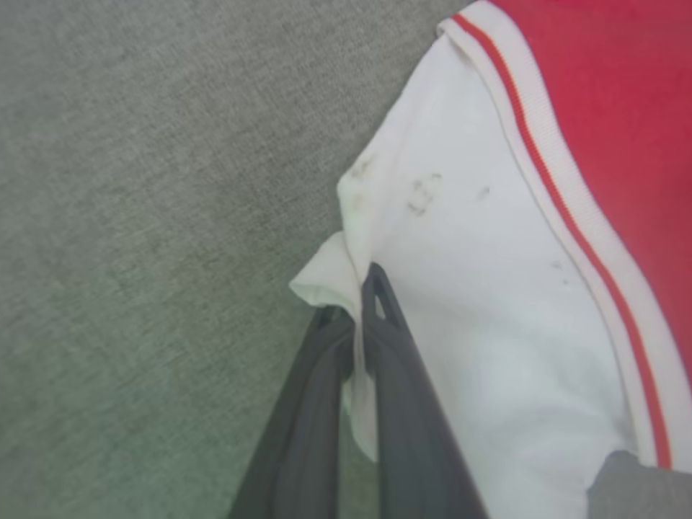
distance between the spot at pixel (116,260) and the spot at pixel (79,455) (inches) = 2.0
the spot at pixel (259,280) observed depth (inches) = 3.9
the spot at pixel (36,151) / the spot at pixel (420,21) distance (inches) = 4.6
